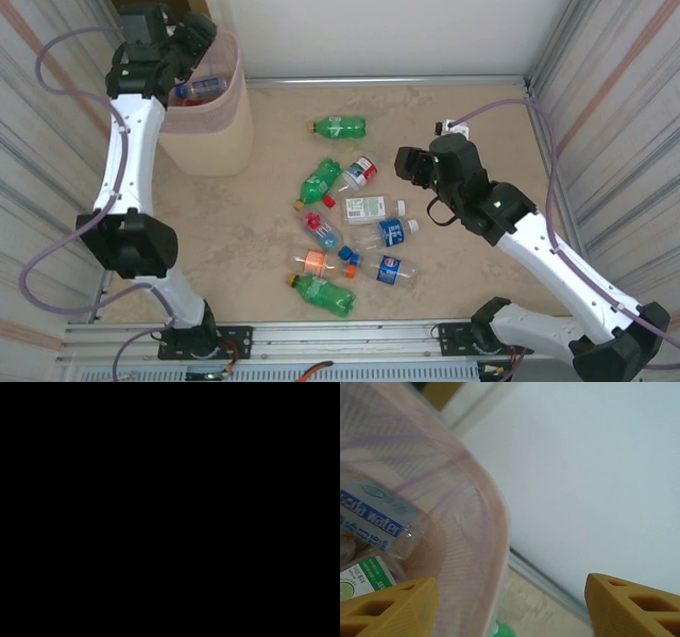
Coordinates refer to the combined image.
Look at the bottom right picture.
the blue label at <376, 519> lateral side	left
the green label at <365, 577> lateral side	left
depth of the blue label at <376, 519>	22.9 centimetres
